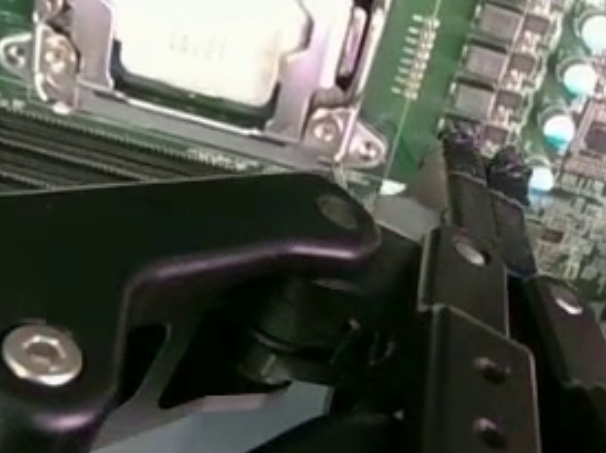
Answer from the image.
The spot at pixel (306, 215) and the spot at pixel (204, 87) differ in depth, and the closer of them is the spot at pixel (306, 215).
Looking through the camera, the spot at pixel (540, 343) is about 110 millimetres away.
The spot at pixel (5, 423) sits 68 millimetres from the camera.
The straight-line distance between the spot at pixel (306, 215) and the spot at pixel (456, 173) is 46 millimetres.
